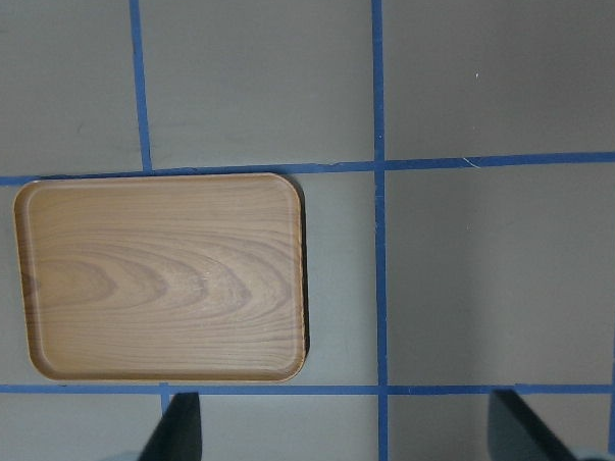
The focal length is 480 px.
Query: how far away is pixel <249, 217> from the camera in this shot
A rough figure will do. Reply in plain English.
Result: Pixel <249, 217> lies at roughly 20in from the camera.
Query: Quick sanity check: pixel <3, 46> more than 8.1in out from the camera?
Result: Yes.
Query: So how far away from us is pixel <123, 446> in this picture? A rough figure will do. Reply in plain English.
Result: The depth of pixel <123, 446> is 21in.
